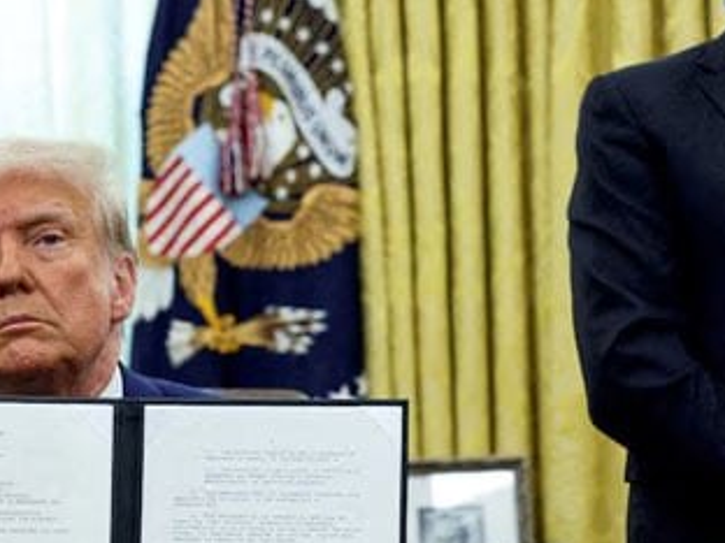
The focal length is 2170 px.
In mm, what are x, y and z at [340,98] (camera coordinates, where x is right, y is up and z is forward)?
(-51, 397, 4979)

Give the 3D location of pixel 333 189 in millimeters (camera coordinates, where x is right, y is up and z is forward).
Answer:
(-67, 189, 4979)

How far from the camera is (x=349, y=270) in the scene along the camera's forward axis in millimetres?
4986

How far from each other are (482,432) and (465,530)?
35 cm

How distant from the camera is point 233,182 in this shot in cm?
491

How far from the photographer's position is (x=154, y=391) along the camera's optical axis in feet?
8.63

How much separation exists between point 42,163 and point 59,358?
0.23 meters

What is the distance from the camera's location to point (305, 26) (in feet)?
16.4

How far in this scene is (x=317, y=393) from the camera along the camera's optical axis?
496cm

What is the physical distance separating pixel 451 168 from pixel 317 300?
17.0 inches

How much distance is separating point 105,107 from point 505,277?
102cm

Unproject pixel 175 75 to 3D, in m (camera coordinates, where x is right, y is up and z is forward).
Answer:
(-0.43, 0.45, 4.98)

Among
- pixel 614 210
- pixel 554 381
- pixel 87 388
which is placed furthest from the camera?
pixel 554 381

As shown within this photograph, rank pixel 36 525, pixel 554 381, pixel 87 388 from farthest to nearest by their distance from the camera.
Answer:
pixel 554 381 > pixel 87 388 > pixel 36 525

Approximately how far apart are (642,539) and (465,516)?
1736 mm

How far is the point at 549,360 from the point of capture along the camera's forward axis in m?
4.93

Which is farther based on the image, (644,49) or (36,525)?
(644,49)

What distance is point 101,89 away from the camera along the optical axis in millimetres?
5079

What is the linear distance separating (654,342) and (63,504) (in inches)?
40.7

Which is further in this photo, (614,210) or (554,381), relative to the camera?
(554,381)

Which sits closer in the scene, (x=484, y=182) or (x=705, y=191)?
(x=705, y=191)

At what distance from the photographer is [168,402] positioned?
2.07 m

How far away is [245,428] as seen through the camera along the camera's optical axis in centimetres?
205
